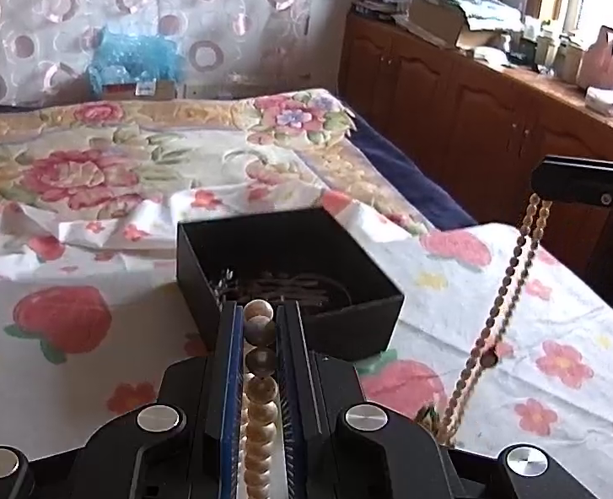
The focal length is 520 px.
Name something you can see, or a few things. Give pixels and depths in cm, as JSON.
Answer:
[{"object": "bed", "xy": [110, 154], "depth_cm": 118.6}, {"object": "nearby black box", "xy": [285, 269], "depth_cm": 44.0}]

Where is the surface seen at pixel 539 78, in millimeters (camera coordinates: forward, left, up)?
(1621, -829, 573)

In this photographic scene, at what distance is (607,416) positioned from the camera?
350mm

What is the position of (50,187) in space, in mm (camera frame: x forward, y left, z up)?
(1021, 553, 126)

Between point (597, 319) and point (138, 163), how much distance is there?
1031 mm

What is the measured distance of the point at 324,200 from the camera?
0.996 metres

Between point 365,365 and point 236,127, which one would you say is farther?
point 236,127

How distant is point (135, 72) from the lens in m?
1.914

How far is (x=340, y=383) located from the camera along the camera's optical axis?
98mm

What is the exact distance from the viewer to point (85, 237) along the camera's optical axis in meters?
0.877

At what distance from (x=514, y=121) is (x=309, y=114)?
67.6 centimetres

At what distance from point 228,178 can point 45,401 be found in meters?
0.921

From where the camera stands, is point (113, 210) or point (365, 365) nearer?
point (365, 365)

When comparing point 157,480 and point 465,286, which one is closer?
point 157,480

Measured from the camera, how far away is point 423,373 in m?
0.375

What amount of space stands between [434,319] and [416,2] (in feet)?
5.924

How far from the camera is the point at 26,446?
26.3 cm

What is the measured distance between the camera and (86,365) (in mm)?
327
